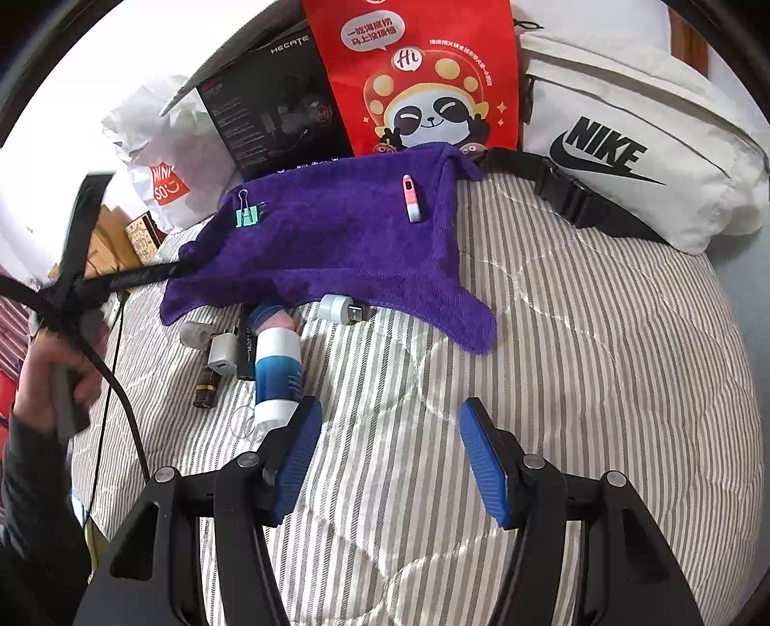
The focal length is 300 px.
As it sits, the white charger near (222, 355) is 0.024 m tall.
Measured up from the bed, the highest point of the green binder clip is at 0.029 m.
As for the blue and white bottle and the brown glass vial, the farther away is the brown glass vial.
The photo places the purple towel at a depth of 0.292 m.
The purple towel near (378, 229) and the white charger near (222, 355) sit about 0.193 m from each other.
